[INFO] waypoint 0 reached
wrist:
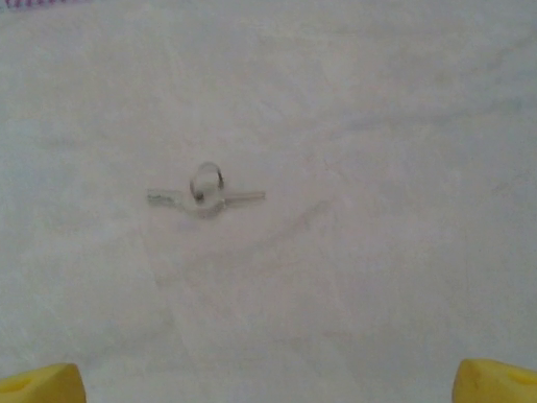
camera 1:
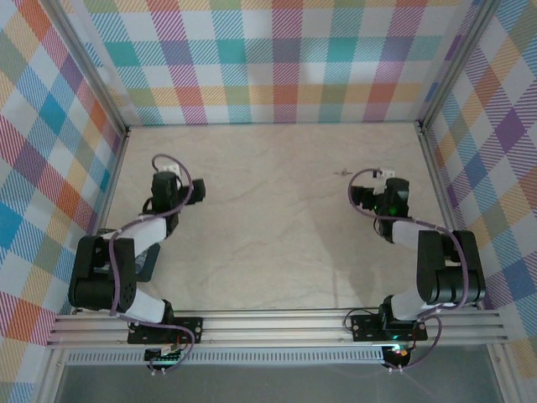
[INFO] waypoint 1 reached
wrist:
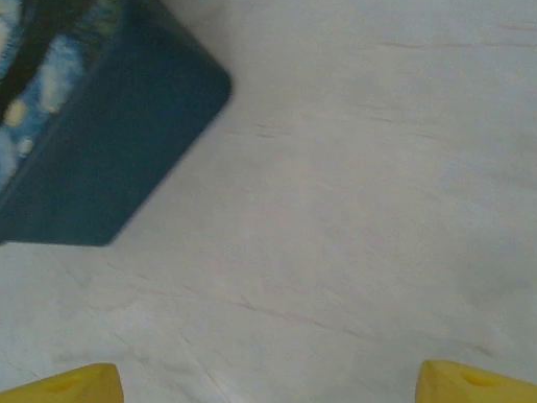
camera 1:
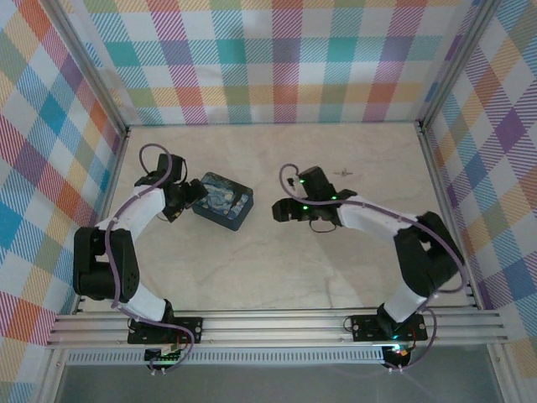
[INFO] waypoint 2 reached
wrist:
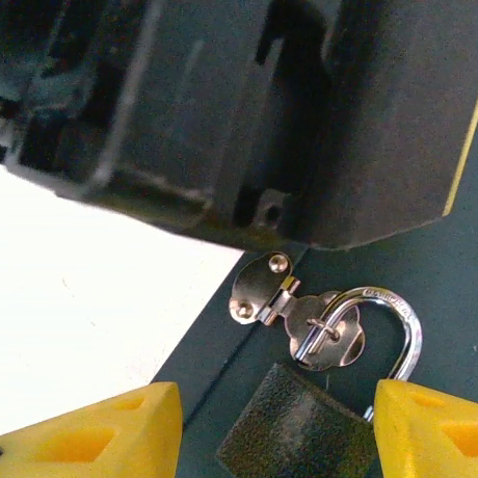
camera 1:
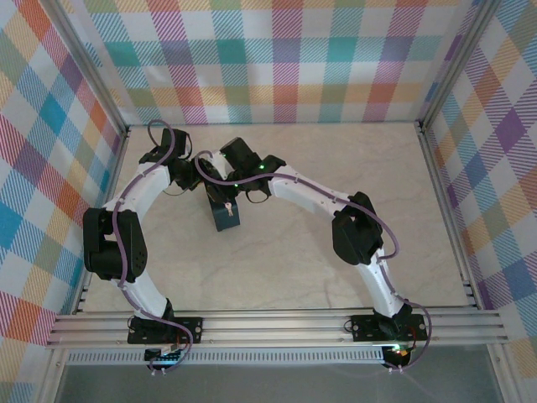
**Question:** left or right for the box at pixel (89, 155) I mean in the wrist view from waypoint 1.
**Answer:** left

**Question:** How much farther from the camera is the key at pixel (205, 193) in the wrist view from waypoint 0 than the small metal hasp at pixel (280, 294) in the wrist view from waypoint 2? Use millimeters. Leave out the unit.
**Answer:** 114

